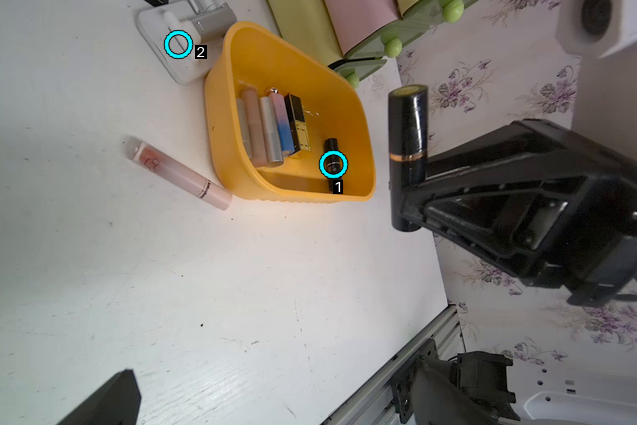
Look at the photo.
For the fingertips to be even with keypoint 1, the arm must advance 34 centimeters.
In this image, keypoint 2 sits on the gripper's left.
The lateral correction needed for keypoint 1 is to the right.
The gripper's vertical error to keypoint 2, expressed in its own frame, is 12 centimeters up.
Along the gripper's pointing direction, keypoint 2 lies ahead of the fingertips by 25 centimeters.
